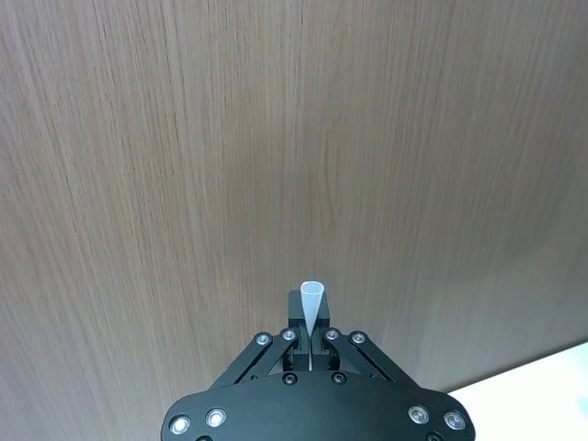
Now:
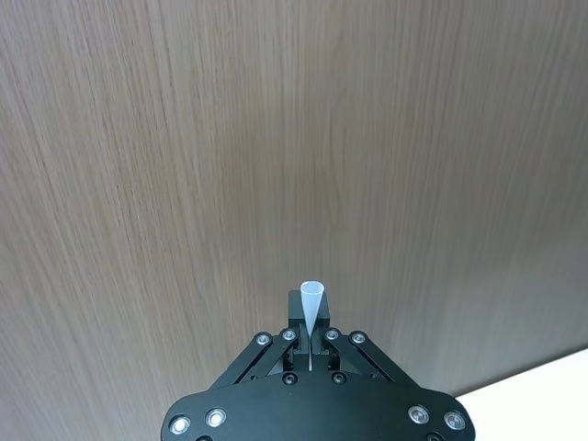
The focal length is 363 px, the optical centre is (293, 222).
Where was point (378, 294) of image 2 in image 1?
[366, 300]
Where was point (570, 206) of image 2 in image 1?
[543, 221]
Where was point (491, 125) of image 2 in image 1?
[472, 147]
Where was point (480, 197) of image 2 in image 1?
[462, 212]
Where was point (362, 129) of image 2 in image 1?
[355, 150]
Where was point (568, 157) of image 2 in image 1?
[541, 177]
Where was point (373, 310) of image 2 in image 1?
[361, 315]
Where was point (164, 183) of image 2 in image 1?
[174, 197]
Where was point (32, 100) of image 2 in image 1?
[60, 122]
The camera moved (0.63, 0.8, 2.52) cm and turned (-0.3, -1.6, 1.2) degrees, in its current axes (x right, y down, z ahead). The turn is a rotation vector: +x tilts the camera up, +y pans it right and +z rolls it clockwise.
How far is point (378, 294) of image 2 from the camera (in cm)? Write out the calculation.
Same point in image 1: (366, 300)
Lens distortion: small
Without the rotation = (366, 300) rotated by (0.3, 1.6, -1.2) degrees = (378, 297)
Shift in y = 297 − 294 = 3 px, too small to triangulate
Estimated depth ≈ 34.9 cm
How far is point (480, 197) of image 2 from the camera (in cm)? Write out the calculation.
Same point in image 1: (462, 212)
Lens distortion: small
Without the rotation = (462, 212) rotated by (0.3, 1.6, -1.2) degrees = (474, 206)
Shift in y = 206 − 197 = 9 px, too small to triangulate
Estimated depth ≈ 34.1 cm
